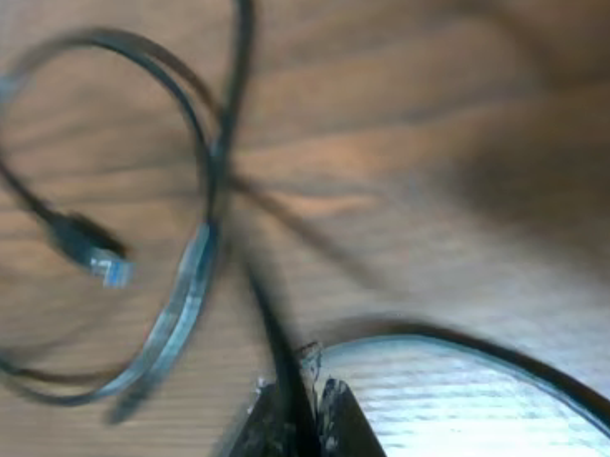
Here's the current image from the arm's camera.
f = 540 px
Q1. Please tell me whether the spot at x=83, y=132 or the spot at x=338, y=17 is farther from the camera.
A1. It's the spot at x=83, y=132.

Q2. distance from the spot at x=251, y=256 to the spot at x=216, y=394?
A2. I'd say 5.5 cm.

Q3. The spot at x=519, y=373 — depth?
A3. It's roughly 15.0 cm from the lens.

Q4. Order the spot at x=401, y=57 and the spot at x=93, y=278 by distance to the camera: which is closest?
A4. It's the spot at x=401, y=57.

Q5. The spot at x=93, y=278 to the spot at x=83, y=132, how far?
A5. 6.3 cm

